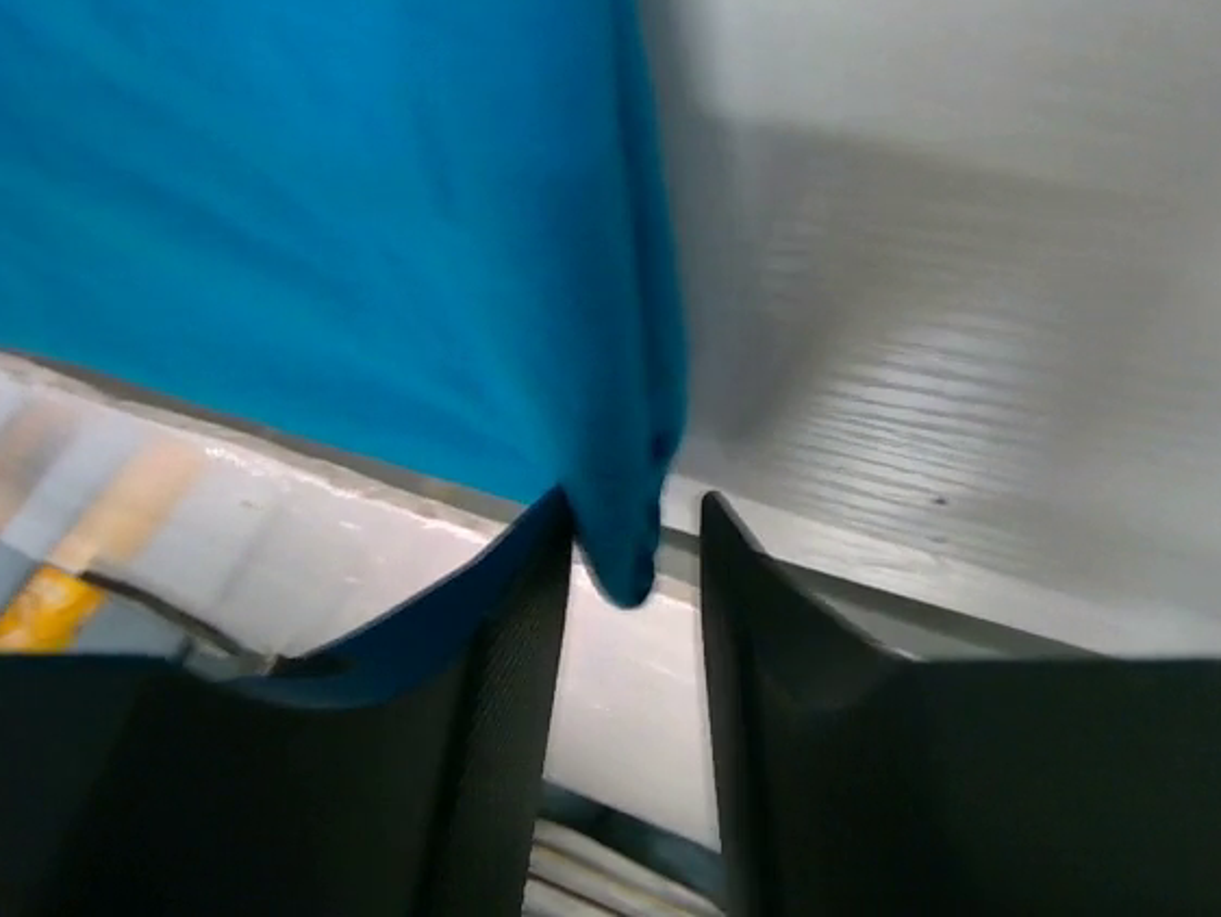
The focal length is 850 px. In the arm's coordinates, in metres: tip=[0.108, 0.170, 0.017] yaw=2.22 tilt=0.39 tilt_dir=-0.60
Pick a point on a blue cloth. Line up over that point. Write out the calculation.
Blue cloth: at (318, 168)
Spot straight below the gripper: (633, 503)
Error right in the picture ≈ -0.045 m
Error up in the picture ≈ 0.058 m
Picture right, in the arm's axes = (cos(yaw), sin(yaw)) = (cos(2.22), sin(2.22)) = (-0.605, 0.797)
Picture up, in the arm's axes = (-sin(yaw), cos(yaw)) = (-0.797, -0.605)
Move = error right × picture right + error up × picture up = -0.045 × (-0.605, 0.797) + 0.058 × (-0.797, -0.605) = (-0.019, -0.071) m
New position = tip + move = (0.108, 0.170) + (-0.019, -0.071) = (0.089, 0.099) m
Distance to move = √((-0.019)² + (-0.071)²) = 0.073 m
Lined up before the move (within 0.02 m)? 0.073 ≥ 0.02, so no
